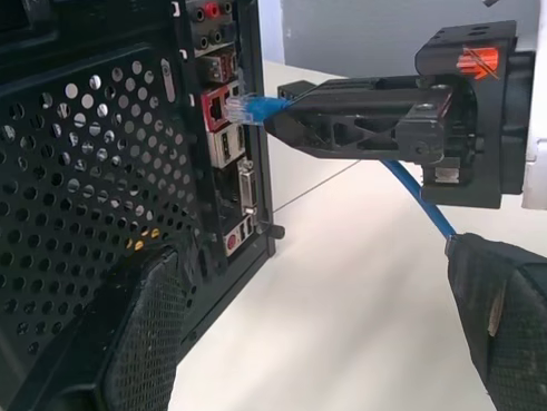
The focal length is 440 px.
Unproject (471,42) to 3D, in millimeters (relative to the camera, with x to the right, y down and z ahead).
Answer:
(62, -51, 135)

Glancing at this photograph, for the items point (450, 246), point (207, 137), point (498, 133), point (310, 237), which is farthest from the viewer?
point (310, 237)

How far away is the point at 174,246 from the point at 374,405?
0.170m

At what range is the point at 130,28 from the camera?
0.168 m

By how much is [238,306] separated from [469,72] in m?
0.204

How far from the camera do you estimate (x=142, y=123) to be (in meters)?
0.183

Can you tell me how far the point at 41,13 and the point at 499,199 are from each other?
0.160 metres

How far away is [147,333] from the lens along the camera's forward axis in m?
0.074

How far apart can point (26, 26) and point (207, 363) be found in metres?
0.189

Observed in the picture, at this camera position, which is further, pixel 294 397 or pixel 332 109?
pixel 294 397

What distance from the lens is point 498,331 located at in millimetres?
76

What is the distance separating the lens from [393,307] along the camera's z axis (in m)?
0.271

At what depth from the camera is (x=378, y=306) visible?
27.3 cm

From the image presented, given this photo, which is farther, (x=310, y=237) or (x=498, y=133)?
(x=310, y=237)

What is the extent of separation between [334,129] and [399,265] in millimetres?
162

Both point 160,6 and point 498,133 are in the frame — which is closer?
point 498,133

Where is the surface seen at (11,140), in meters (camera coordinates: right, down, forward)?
(-0.080, -0.020, 0.136)

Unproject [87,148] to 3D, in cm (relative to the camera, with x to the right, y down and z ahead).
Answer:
(-6.8, -2.1, 16.3)

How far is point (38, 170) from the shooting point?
0.148 m

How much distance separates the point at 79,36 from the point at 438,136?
12.1 cm

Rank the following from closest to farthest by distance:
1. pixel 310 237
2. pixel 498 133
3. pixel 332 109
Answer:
pixel 498 133
pixel 332 109
pixel 310 237

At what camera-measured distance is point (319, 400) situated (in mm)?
222

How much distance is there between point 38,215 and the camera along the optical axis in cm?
15.0
